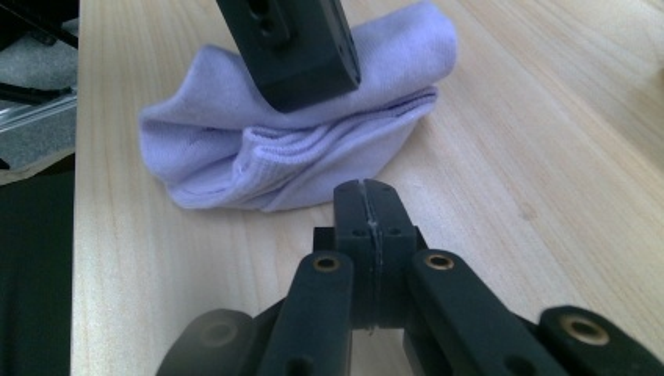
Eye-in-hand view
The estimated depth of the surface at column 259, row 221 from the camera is 12.0 cm.
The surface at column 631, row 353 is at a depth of 4.8 cm.
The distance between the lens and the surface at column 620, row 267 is 10.1 cm.
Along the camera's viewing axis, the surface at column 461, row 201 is 11.6 cm out.
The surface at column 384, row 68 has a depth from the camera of 9.9 cm.
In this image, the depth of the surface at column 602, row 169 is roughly 11.7 cm.
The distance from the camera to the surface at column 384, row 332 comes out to 9.4 cm.
